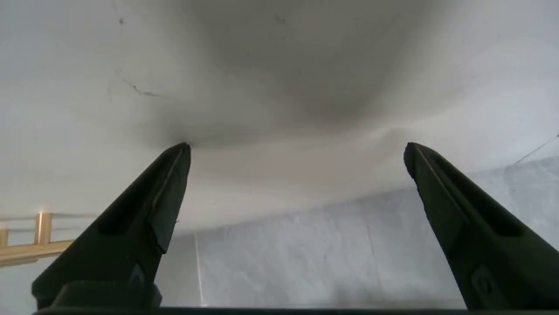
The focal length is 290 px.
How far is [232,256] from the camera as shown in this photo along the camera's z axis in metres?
0.852

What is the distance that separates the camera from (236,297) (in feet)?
2.713

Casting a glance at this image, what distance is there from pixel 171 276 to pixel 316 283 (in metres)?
0.406

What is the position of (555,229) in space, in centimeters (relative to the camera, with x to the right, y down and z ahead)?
(48.3, 12.7, 49.1)

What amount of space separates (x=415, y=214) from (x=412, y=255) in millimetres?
87

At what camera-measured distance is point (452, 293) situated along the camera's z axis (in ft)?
1.819

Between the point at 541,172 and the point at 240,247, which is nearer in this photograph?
the point at 541,172

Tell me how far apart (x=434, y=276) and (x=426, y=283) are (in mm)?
21

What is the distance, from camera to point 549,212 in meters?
0.497

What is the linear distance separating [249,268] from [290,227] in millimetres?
187

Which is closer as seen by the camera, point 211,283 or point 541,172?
point 541,172

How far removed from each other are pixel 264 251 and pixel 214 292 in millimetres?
230

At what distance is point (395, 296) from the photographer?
0.607 m

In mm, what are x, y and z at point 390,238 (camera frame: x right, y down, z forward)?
(250, 181, 629)

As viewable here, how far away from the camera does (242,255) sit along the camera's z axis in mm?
834

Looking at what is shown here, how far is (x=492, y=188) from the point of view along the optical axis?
0.535 m

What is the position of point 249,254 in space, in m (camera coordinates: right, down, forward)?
(-0.083, 0.281, 0.822)

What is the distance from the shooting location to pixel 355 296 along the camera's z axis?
650mm

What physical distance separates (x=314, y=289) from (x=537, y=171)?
20.53 inches
